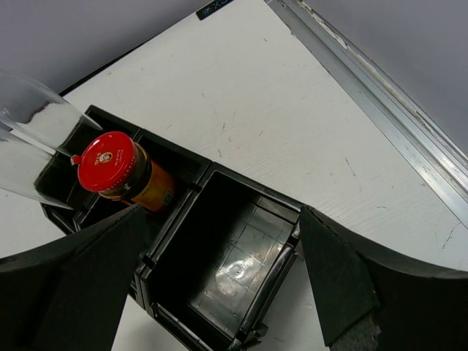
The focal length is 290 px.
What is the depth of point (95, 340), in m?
0.097
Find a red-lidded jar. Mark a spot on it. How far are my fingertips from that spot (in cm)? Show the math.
Where the fingertips would meet: pixel (222, 211), depth ≈ 14.9 cm
Red-lidded jar: pixel (115, 170), depth ≈ 27.0 cm
Forward = object depth - fingertip depth = 27.0 - 14.9 = 12.1 cm
Right of the fingertips ≈ -10.5 cm
Down from the fingertips ≈ -2.6 cm
Total distance = sqrt(forward^2 + right^2 + down^2) = sqrt(12.1^2 + (-10.5)^2 + (-2.6)^2) = 16.2 cm
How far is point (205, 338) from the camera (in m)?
0.280
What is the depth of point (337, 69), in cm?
40.7
